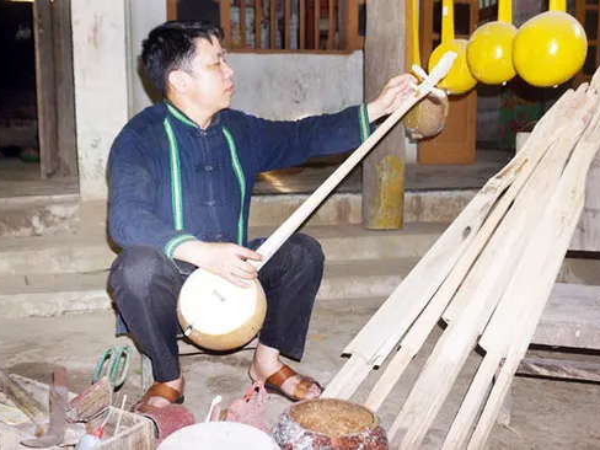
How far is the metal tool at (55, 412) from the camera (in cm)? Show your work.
Edge pixels: (65, 369), (29, 447)
Physical size parallel to the image plane ≈ 21.4 cm
Size in the image = √((65 − 29)² + (447 − 369)²) = 86 px
Focal length ≈ 710 px
Distance from the camera = focal length × physical size ÷ size in the image = 710 × 21.4 ÷ 86 = 176.7 cm
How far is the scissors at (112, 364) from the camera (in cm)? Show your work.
Edge pixels: (129, 345), (113, 389)
Physical size parallel to the image plane ≈ 15.0 cm
Size in the image = √((129 − 113)² + (389 − 345)²) = 47 px
Distance from the camera = focal length × physical size ÷ size in the image = 710 × 15.0 ÷ 47 = 226.6 cm
